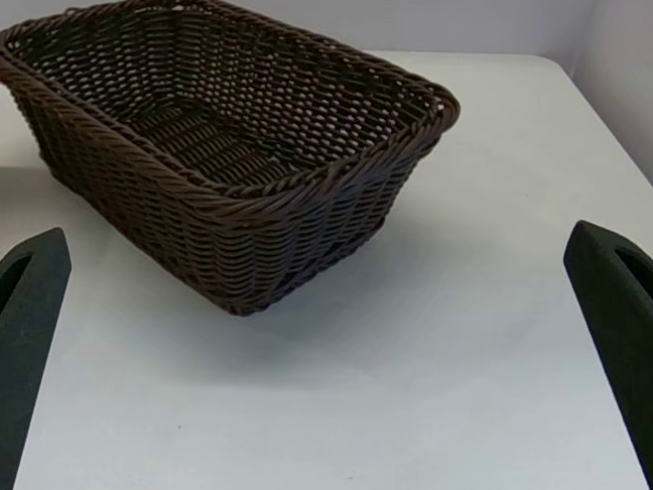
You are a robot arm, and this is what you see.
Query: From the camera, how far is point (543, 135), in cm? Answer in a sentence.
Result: In this image, the depth of point (543, 135) is roughly 57cm.
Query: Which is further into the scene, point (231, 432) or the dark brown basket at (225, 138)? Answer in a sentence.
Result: Checking point (231, 432) against the dark brown basket at (225, 138), the farther from the camera turns out to be the dark brown basket at (225, 138).
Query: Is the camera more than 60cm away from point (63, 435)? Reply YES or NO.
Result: NO
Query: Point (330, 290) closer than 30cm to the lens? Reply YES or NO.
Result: NO
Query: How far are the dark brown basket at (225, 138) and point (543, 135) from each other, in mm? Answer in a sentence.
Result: Between the dark brown basket at (225, 138) and point (543, 135), the distance is 268mm.
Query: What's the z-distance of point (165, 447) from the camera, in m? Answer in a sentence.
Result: In camera coordinates, point (165, 447) has a depth of 0.29m.
